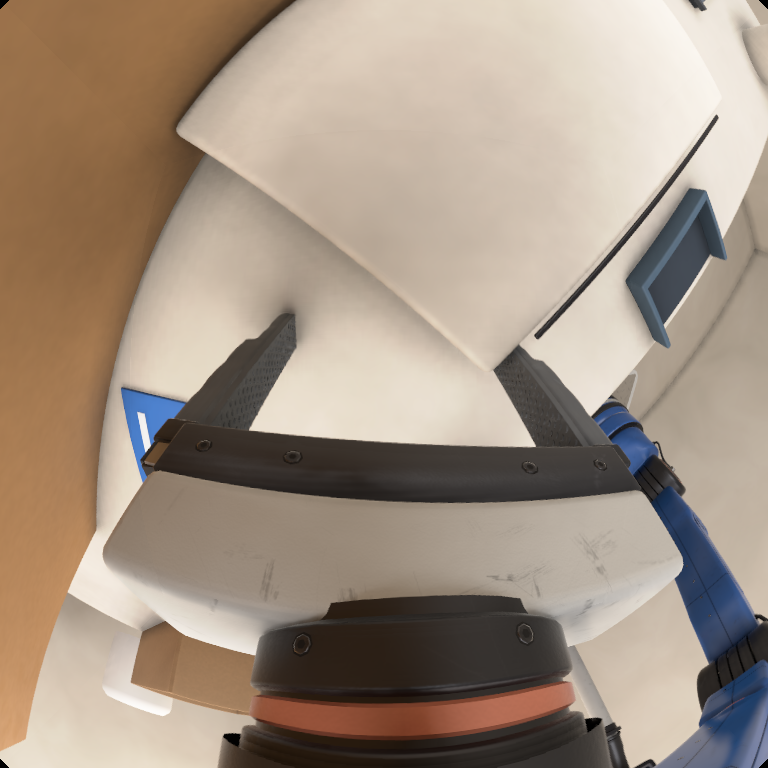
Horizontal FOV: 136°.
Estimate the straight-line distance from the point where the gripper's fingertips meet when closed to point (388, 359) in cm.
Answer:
2.2

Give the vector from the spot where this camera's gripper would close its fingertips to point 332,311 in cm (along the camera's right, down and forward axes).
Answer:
(-4.0, -1.6, -0.4)

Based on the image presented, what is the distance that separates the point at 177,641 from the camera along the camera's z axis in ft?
1.220

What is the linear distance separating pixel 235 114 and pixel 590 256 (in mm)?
190

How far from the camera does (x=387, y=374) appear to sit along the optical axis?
8.99 inches

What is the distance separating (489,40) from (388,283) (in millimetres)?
138

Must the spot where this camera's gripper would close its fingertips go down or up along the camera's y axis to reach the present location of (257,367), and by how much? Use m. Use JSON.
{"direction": "down", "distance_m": 0.023}

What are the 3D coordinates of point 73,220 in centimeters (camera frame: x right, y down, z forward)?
(-12.3, -6.5, 7.3)

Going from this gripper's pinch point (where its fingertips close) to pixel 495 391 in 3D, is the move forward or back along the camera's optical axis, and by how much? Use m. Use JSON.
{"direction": "forward", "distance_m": 0.040}

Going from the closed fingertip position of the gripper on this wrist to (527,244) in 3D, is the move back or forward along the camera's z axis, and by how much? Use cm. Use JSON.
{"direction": "back", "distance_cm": 6.8}

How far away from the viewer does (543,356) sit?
23.5 centimetres

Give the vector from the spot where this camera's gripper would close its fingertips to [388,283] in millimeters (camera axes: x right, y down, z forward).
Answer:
(-5, -16, -62)

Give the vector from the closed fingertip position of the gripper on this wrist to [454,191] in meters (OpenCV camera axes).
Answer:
(0.024, -0.055, -0.082)

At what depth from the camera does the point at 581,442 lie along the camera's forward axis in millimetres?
102

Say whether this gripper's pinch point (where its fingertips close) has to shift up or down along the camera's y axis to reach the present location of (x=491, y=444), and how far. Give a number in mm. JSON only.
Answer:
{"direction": "down", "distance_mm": 84}

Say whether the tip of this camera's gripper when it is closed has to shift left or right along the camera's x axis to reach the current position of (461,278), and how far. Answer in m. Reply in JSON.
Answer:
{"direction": "right", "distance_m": 0.030}

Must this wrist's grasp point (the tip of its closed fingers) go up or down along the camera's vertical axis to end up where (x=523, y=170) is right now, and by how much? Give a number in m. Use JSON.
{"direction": "up", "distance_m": 0.070}

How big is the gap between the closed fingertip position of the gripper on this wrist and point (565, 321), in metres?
0.136

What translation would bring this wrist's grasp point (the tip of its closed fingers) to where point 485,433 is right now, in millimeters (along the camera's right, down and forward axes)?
(80, 73, 60)

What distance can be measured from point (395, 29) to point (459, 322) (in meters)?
0.151
